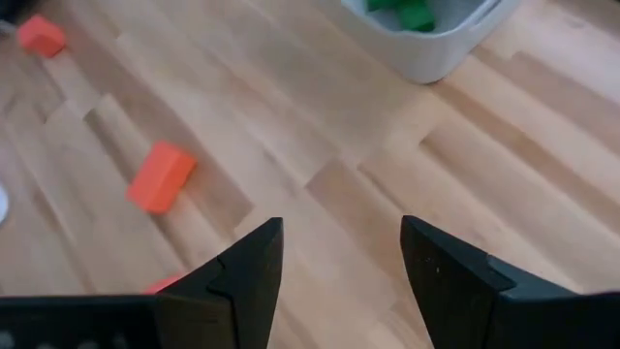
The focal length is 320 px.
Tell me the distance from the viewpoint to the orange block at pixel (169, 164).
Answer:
approx. 0.282 meters
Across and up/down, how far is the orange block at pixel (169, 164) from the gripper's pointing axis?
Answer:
0.144 meters to the left, 0.034 meters down
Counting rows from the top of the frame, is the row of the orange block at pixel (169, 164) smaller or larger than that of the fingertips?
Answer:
smaller
